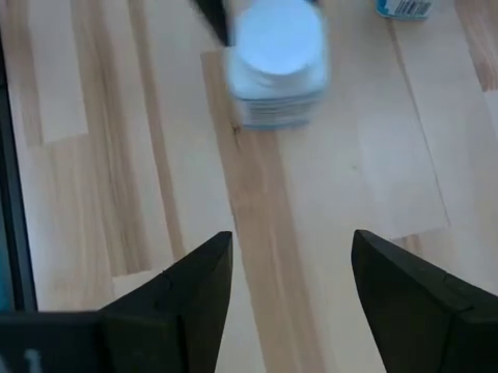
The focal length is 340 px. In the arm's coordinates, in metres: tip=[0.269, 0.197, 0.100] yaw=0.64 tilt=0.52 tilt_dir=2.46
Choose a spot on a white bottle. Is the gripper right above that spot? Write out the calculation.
White bottle: pixel (277, 78)
Where the gripper would land: (302, 242)
Gap right in the image ~ -0.008 m
Gap up in the image ~ 0.071 m
Image right, in the arm's axes = (cos(yaw), sin(yaw)) = (cos(0.64), sin(0.64)) = (0.802, 0.597)
Image up, in the arm's axes = (-sin(yaw), cos(yaw)) = (-0.597, 0.802)
Move = gap right * image right + gap up * image up = -0.008 * (0.802, 0.597) + 0.071 * (-0.597, 0.802) = (-0.049, 0.052) m
Target = tip + move = (0.269, 0.197) + (-0.049, 0.052) = (0.220, 0.249) m
Distance to move = sqrt((-0.049)**2 + 0.052**2) = 0.071 m
Lined up (within 0.02 m)? 0.071 >= 0.02, so no
